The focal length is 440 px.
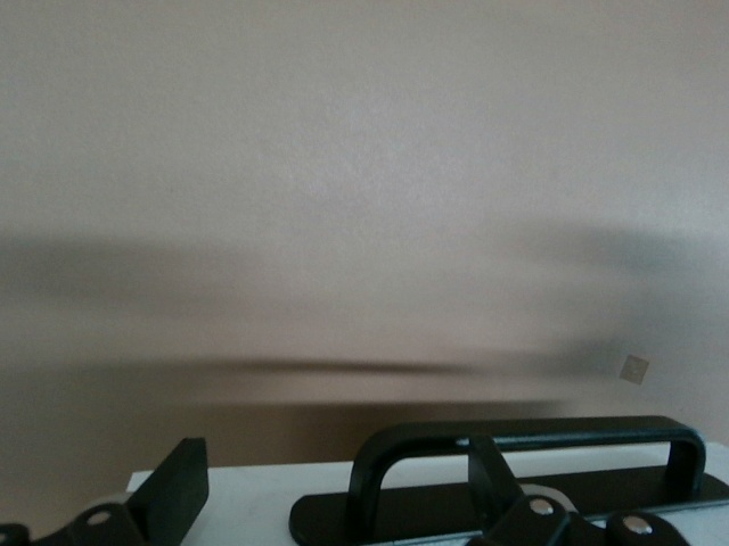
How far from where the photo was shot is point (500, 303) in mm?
340

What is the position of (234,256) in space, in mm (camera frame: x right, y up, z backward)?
(-82, 13, -268)

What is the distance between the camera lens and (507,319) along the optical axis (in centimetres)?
34.5

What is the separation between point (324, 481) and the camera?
21.1 centimetres

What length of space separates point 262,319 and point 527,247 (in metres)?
0.205

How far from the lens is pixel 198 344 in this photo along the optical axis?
0.271 metres

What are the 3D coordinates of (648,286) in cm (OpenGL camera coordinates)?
(24.9, -0.7, -38.8)

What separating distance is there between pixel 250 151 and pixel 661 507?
289 millimetres

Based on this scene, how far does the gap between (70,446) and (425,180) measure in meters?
0.274

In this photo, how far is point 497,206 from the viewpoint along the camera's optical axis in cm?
32.3

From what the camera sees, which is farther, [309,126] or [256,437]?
[256,437]

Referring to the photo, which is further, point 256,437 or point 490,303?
point 490,303

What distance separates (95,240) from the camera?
0.795 feet

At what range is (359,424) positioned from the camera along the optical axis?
1.050ft

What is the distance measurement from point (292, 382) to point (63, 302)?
142mm

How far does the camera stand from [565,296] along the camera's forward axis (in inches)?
14.18
